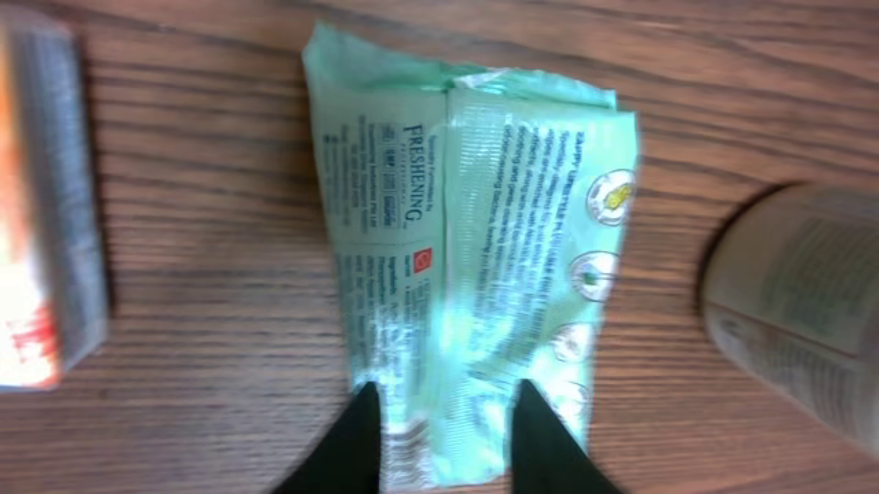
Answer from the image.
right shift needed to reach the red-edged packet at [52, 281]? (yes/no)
No
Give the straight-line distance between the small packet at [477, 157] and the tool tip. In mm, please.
Around 53 millimetres to the small packet at [477, 157].
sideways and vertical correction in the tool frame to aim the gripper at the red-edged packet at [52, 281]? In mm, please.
It's 80 millimetres to the left and 25 millimetres up in the gripper's frame.
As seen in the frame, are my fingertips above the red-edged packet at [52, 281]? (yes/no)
No.
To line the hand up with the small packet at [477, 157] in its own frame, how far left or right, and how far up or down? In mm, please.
The sideways and vertical offset from the gripper's axis to the small packet at [477, 157] is 8 millimetres to the right and 49 millimetres up.
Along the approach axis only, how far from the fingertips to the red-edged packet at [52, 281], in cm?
0.9 centimetres.
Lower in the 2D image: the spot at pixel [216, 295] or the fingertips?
In the 2D image, the fingertips appear lower than the spot at pixel [216, 295].
